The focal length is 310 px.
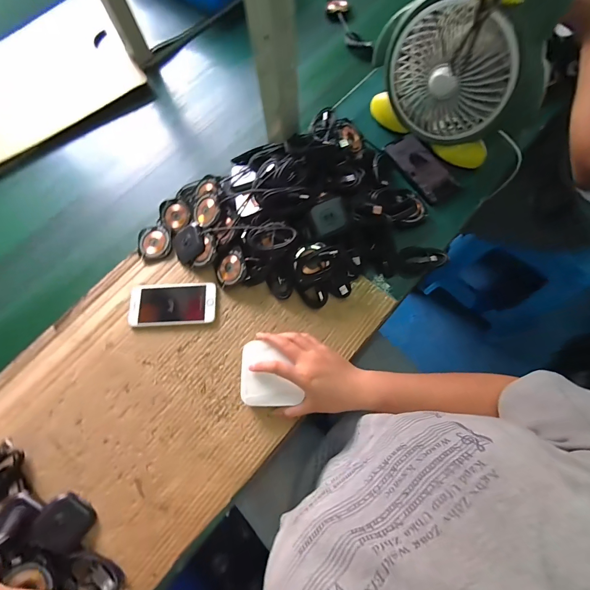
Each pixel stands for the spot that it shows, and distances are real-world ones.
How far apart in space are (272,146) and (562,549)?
550 millimetres

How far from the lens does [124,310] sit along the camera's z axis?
500 mm

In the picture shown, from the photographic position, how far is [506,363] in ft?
3.799

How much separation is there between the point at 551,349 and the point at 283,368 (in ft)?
3.510

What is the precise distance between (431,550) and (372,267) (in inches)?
14.48

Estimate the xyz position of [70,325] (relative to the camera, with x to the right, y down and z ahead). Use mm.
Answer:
(-360, 49, 502)

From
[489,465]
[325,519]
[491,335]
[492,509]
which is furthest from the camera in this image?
[491,335]

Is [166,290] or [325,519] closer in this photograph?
[325,519]

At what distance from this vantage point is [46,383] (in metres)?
0.465

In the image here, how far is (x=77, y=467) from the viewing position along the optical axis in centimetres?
42.9

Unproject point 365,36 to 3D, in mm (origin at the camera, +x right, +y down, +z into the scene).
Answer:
(152, -558, 678)

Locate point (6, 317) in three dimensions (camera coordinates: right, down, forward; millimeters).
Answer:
(-475, 38, 517)

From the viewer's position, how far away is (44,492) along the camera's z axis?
417 mm

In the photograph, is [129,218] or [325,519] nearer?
[325,519]

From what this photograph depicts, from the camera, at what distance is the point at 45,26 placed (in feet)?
2.465

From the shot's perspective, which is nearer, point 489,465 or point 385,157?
point 489,465

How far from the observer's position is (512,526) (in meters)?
0.208

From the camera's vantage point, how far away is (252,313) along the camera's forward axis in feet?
1.629

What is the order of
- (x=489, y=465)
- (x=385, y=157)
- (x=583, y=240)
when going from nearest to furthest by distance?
(x=489, y=465)
(x=385, y=157)
(x=583, y=240)

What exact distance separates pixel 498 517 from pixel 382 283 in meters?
0.336

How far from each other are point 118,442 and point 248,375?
0.205 meters

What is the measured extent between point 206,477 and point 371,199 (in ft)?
1.544

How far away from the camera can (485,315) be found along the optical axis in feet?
3.659
